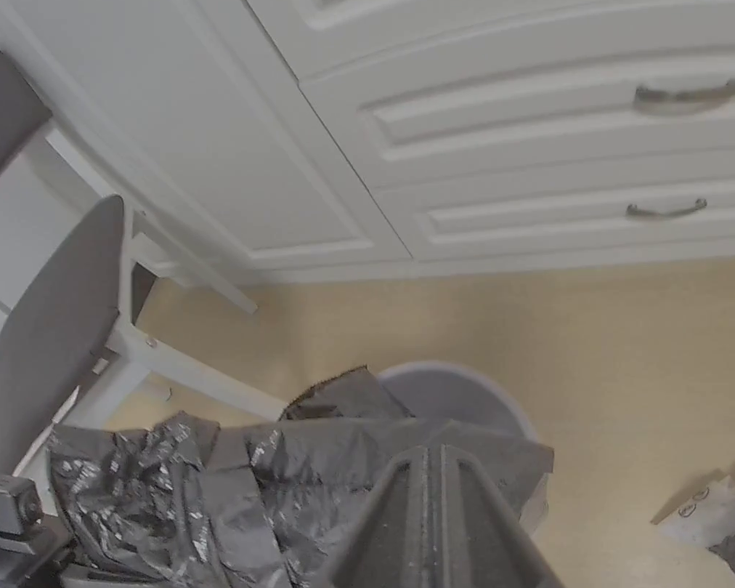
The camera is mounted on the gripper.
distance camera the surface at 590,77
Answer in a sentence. From where the picture was taken, the surface at 590,77 is about 28.3 cm away.
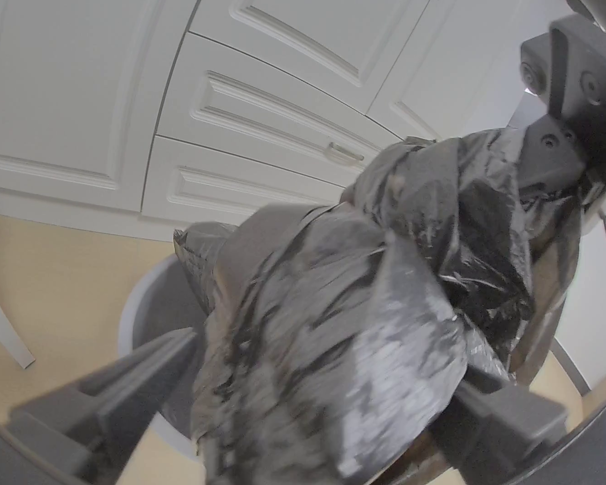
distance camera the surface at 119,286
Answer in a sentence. From where the picture was taken, the surface at 119,286 is about 37.9 cm away.
